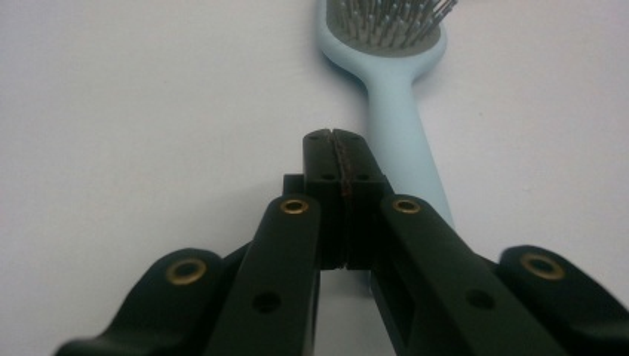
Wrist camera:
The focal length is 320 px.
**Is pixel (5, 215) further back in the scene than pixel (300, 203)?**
Yes.

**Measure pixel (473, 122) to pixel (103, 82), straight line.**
Around 19.0 cm.

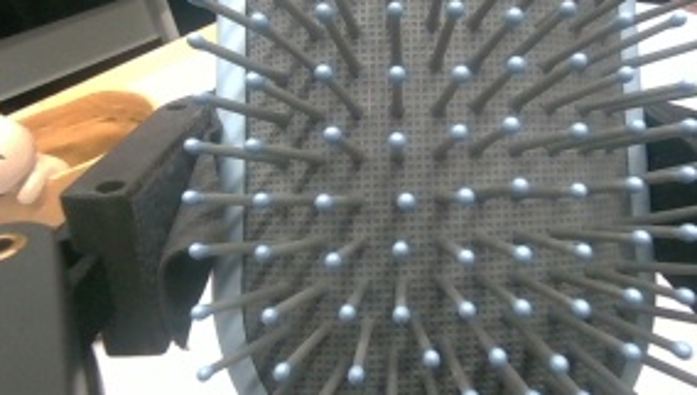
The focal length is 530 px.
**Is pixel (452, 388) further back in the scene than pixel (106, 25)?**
No.

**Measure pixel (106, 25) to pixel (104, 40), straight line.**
Around 4.6 cm.

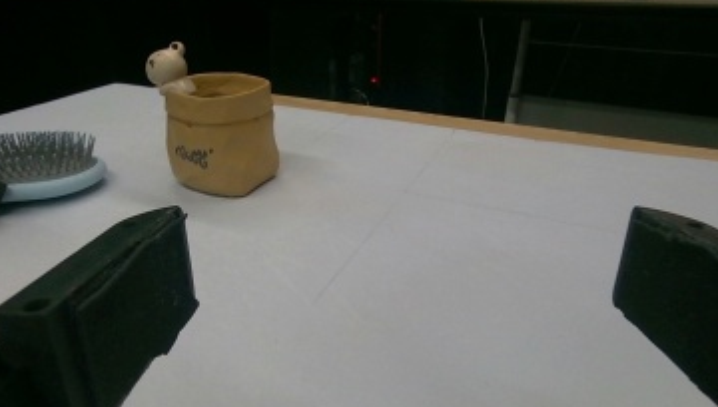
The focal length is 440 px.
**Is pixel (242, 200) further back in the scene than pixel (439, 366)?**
Yes.

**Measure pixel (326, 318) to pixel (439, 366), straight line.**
Around 6.0 cm.

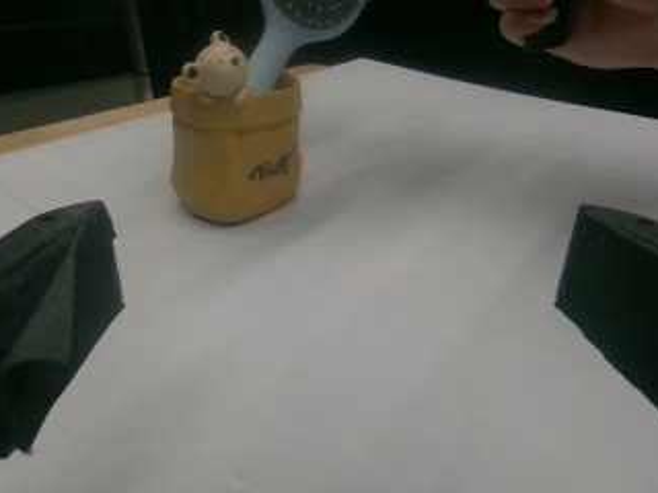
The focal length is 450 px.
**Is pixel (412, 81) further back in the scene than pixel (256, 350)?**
Yes.

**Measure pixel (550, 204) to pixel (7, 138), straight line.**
Around 46.7 cm.

